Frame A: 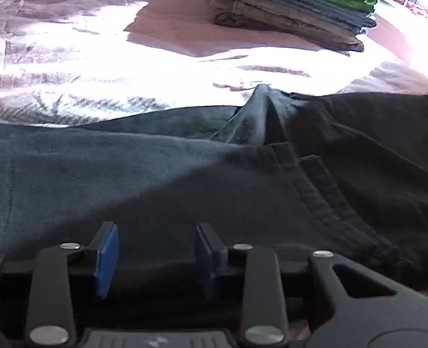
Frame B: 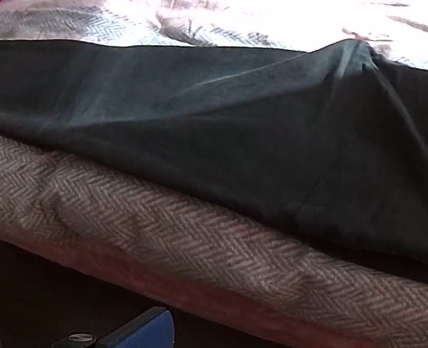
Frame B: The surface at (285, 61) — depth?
48.4 centimetres
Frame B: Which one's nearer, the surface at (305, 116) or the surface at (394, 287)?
the surface at (394, 287)
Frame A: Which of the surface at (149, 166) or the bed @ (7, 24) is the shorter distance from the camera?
the surface at (149, 166)
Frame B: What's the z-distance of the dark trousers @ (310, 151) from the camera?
41.7 centimetres
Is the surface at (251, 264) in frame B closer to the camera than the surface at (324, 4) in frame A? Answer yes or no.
yes
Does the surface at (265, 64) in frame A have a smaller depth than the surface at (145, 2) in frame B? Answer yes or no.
yes
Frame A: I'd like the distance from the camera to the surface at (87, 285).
9.1 centimetres
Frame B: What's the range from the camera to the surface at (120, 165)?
42.9 centimetres
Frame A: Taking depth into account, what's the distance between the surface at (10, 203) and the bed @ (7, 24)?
40.2 centimetres
